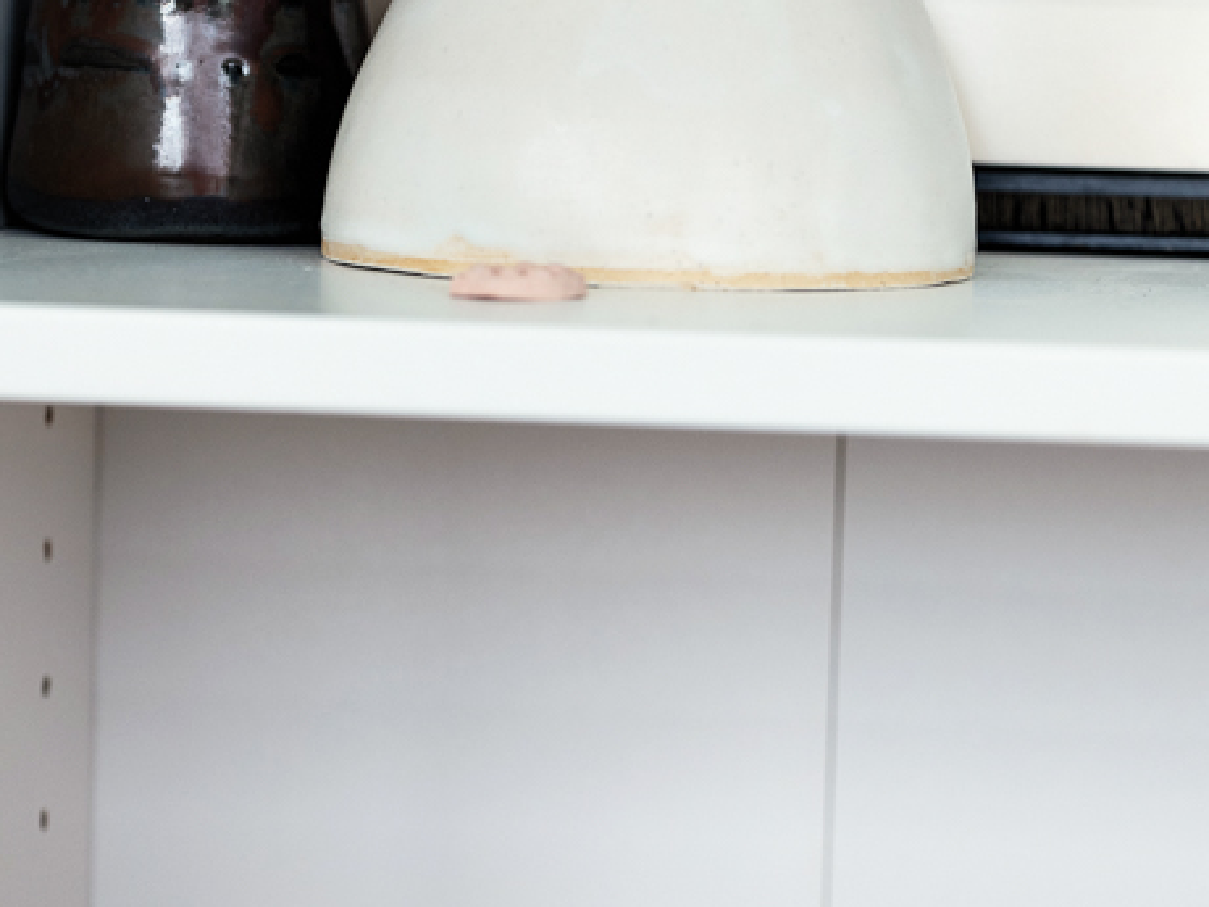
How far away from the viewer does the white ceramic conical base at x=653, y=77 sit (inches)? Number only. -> 33.3
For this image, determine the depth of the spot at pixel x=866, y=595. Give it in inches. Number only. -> 40.7
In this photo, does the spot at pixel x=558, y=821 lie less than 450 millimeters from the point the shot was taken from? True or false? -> False.
